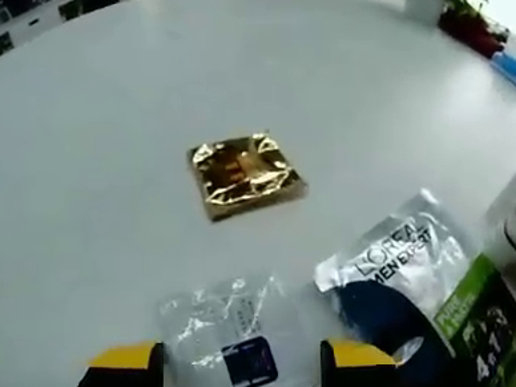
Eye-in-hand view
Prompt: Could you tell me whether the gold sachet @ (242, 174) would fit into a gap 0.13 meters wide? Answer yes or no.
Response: Yes

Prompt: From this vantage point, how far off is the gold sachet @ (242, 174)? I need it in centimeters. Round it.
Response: 18 centimeters

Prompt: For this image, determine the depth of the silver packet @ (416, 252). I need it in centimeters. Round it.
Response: 14 centimeters

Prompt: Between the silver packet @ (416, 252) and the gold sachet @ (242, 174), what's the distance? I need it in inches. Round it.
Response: 5 inches

